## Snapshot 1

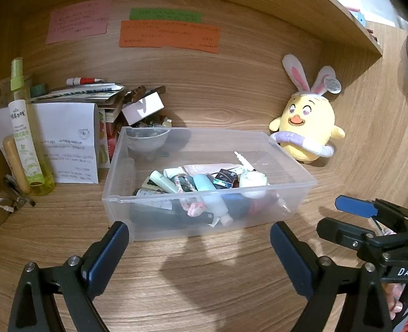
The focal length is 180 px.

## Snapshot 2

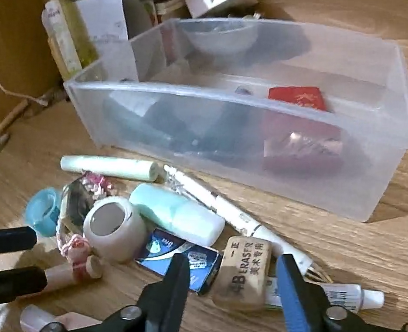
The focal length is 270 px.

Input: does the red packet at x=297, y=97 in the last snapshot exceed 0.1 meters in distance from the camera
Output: yes
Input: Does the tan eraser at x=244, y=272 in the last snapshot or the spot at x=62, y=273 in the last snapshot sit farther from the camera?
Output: the spot at x=62, y=273 in the last snapshot
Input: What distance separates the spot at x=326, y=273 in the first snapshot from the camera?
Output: 0.054 meters
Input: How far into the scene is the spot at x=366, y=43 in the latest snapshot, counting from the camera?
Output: 0.198 meters
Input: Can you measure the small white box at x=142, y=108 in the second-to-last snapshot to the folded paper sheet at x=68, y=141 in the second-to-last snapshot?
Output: 0.144 meters
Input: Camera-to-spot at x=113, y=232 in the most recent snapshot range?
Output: 0.159 meters
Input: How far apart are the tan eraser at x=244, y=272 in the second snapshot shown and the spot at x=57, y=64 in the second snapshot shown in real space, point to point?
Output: 0.420 meters
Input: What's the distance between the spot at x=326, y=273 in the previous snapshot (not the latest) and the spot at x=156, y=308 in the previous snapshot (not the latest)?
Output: 0.150 meters
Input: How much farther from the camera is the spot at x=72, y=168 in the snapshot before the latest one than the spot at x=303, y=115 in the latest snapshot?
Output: 0.117 meters
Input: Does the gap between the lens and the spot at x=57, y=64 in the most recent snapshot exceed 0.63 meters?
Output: no
